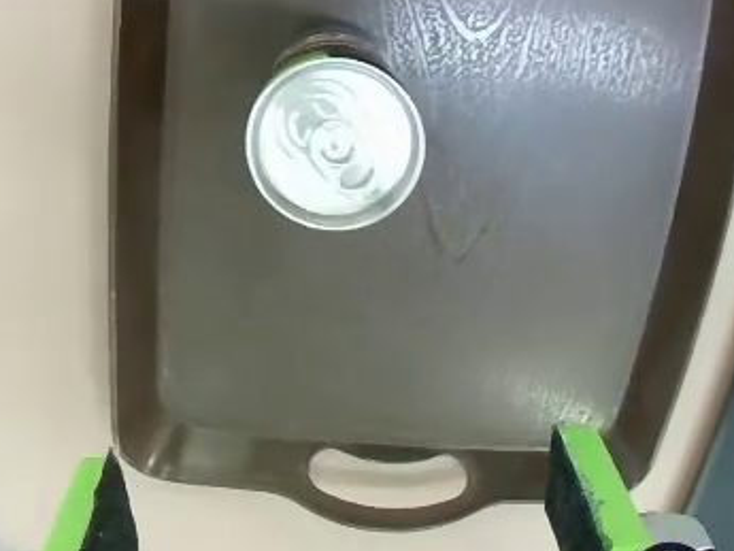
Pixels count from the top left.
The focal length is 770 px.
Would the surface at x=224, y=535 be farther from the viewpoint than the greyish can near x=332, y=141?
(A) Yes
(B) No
A
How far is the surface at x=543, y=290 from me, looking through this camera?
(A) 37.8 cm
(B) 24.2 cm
A
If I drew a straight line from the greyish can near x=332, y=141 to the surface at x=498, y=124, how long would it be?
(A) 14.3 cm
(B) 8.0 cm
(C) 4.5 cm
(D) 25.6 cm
A
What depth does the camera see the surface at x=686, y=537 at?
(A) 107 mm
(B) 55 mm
A
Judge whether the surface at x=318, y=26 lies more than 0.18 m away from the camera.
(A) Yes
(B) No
A
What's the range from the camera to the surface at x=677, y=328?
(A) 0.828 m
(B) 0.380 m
B
